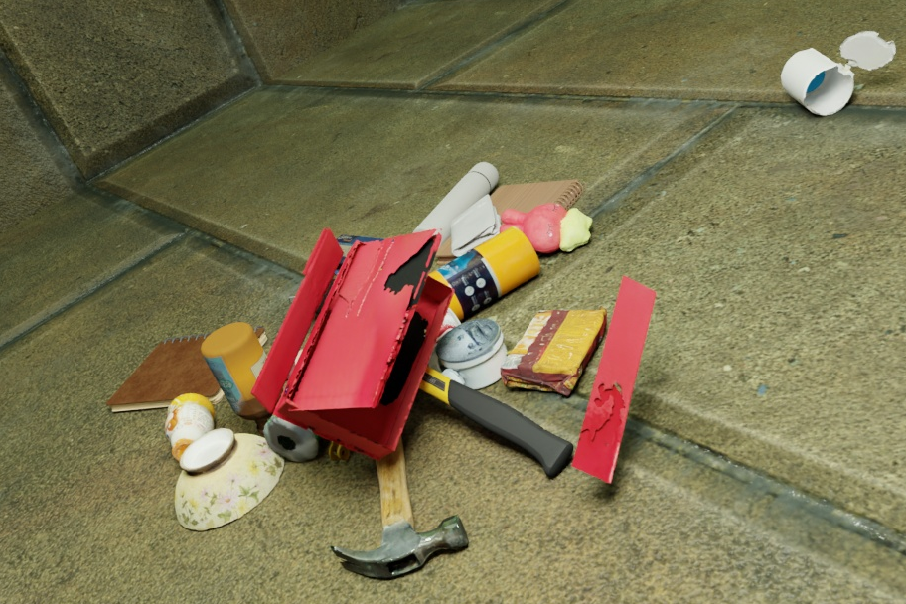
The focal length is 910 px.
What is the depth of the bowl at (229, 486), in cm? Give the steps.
Edges: (177, 480), (279, 480)
True size ≈ 12.3 cm
Apparent size = 279 − 177 = 102 px
Distance from the camera = focal length × true size ÷ apparent size = 910 × 12.3 ÷ 102 = 109.7 cm
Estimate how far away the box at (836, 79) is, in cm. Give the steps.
Edges: (799, 103), (873, 30)
True size ≈ 15.1 cm
Apparent size = √((873 − 799)² + (103 − 30)²) = 104 px
Distance from the camera = focal length × true size ÷ apparent size = 910 × 15.1 ÷ 104 = 132.1 cm
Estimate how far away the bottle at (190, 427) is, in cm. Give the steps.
Edges: (179, 395), (179, 461)
True size ≈ 8.7 cm
Apparent size = 461 − 395 = 66 px
Distance from the camera = focal length × true size ÷ apparent size = 910 × 8.7 ÷ 66 = 120.0 cm
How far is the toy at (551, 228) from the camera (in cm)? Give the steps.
Edges: (501, 229), (591, 225)
True size ≈ 12.9 cm
Apparent size = √((591 − 501)² + (229 − 225)²) = 90 px
Distance from the camera = focal length × true size ÷ apparent size = 910 × 12.9 ÷ 90 = 130.4 cm
